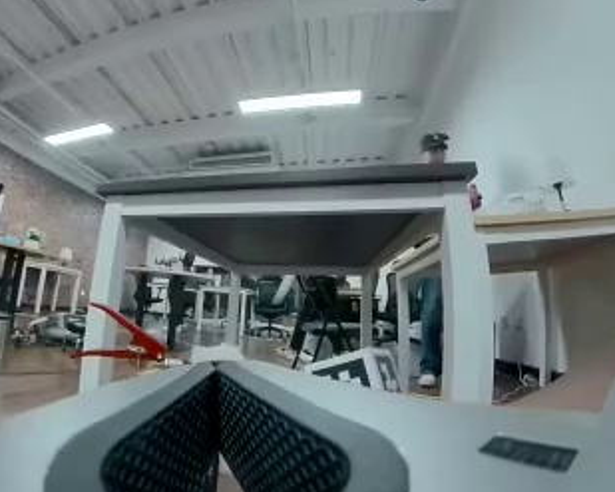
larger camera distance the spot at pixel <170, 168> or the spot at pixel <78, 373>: the spot at pixel <170, 168>
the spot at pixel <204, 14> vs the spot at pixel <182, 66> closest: the spot at pixel <204, 14>
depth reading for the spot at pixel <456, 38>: 2.28 m
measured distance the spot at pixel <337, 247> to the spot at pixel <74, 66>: 3.10 m
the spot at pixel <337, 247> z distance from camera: 1.13 m
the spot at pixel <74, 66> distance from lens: 2.06 m
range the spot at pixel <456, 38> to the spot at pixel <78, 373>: 3.72 m
